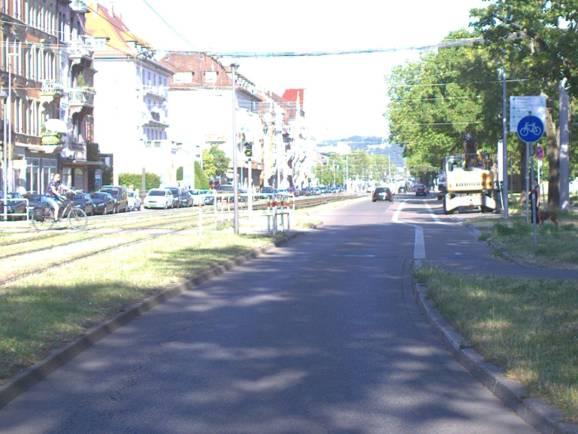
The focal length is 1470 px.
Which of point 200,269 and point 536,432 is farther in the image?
point 200,269

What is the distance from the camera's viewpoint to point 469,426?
9.78 metres

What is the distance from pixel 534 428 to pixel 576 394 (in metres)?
0.46

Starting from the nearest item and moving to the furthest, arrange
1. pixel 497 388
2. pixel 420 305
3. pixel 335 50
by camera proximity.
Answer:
pixel 497 388 → pixel 420 305 → pixel 335 50

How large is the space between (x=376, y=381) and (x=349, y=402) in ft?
3.83

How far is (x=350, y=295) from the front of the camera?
20647 millimetres

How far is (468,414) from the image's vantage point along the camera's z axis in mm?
10223

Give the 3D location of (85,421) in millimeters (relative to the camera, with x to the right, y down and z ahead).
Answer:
(-1357, 1354, 9776)

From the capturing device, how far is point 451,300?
59.4ft

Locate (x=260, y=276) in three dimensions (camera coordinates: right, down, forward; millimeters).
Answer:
(-476, 988, 24338)

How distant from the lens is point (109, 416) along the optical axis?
9.95 m

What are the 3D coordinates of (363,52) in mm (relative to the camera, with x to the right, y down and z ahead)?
(3050, -6738, 60370)

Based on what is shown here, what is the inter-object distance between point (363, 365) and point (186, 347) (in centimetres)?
215

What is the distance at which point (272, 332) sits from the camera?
15.8 m

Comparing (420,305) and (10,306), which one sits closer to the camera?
(10,306)

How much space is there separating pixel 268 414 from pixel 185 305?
28.6ft

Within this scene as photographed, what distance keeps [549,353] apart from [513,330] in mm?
1701

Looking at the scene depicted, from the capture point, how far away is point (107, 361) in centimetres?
1297

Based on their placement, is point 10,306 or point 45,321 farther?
point 10,306

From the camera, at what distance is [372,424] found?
9805 millimetres

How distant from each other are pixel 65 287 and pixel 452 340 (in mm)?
5706

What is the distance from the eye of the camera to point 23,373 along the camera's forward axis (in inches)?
438

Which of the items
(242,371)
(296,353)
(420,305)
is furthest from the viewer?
(420,305)
